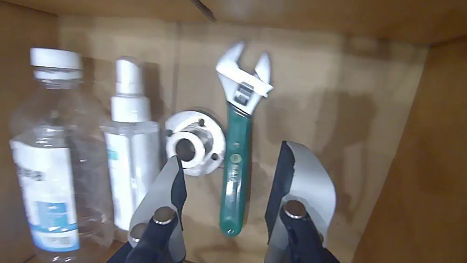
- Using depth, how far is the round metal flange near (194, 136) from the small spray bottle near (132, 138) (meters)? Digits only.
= 0.045
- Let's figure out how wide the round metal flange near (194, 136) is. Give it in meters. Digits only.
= 0.047
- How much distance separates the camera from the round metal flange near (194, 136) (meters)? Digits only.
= 0.170
